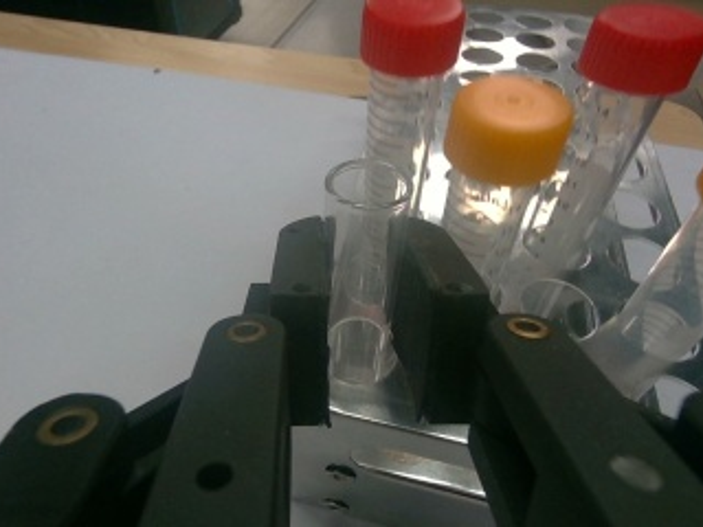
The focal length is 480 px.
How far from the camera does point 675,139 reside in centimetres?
35.4

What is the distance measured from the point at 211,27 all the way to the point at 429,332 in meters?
1.901

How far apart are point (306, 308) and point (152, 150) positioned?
24.4cm

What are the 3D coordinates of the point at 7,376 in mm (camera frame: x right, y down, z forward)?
(-135, 44, 179)

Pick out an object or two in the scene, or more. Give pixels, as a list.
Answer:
- uncapped clear tube (365, 207)

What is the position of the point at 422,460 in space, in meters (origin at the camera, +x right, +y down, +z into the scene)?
(0.015, 0.042, 0.103)

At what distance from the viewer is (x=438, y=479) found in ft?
0.345

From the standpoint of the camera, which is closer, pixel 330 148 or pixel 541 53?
pixel 541 53

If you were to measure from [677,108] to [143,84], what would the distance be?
40.7cm

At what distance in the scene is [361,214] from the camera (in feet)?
0.270

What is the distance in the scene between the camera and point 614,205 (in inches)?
6.02

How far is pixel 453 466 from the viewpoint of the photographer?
0.101m

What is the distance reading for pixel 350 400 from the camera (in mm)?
91

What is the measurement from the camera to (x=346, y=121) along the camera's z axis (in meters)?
0.312

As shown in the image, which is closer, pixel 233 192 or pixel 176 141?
pixel 233 192

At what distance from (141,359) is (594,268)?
0.164m

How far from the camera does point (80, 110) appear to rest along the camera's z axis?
30.6 centimetres

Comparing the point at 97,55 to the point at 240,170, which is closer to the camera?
the point at 240,170
